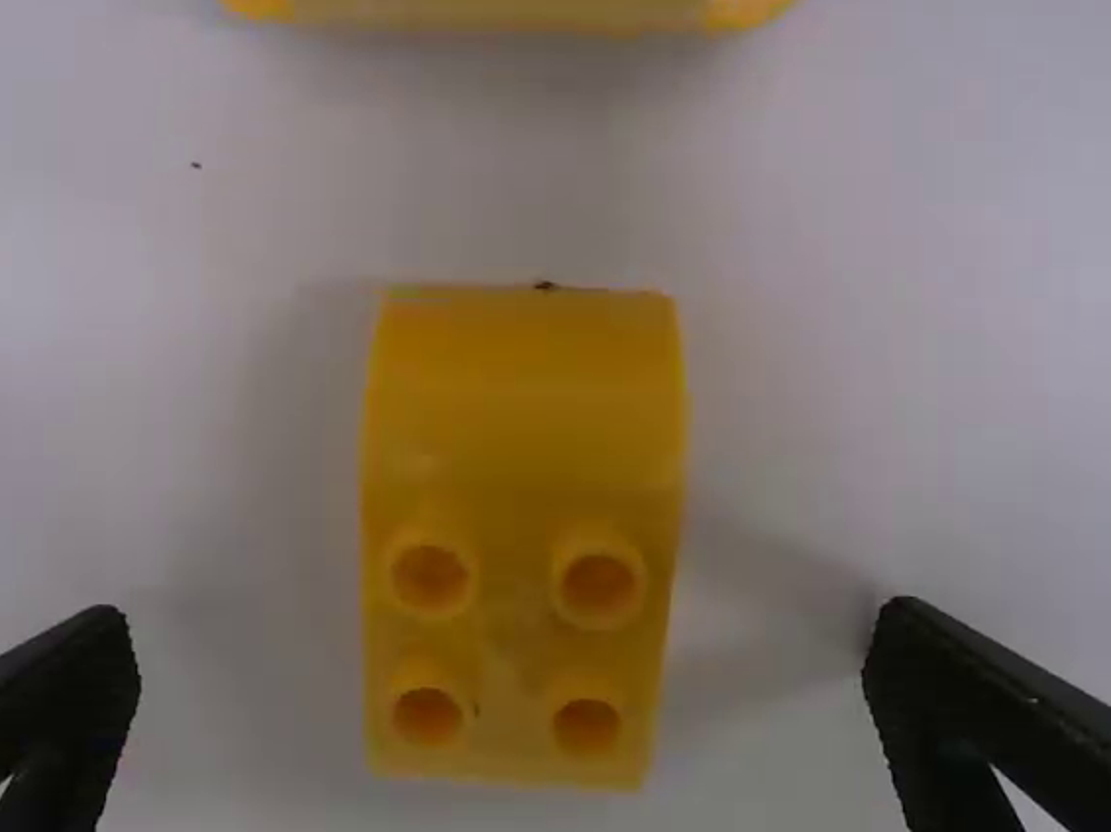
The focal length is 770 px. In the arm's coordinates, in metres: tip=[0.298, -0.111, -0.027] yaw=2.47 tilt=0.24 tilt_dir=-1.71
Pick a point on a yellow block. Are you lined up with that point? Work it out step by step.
Yellow block: pixel (525, 540)
Where the gripper would land: (503, 646)
Gap right in the image ≈ 0.005 m
Gap up in the image ≈ 0.022 m
Image right, in the arm's axes = (cos(yaw), sin(yaw)) = (cos(2.47), sin(2.47)) = (-0.783, 0.622)
Image up, in the arm's axes = (-sin(yaw), cos(yaw)) = (-0.622, -0.783)
Move = gap right × image right + gap up × image up = 0.005 × (-0.783, 0.622) + 0.022 × (-0.622, -0.783) = (-0.018, -0.014) m
Goal = tip + move = (0.298, -0.111) + (-0.018, -0.014) = (0.280, -0.125) m
Length of the move = √((-0.018)² + (-0.014)²) = 0.023 m
Lined up (within 0.02 m)? 0.023 ≥ 0.02, so no
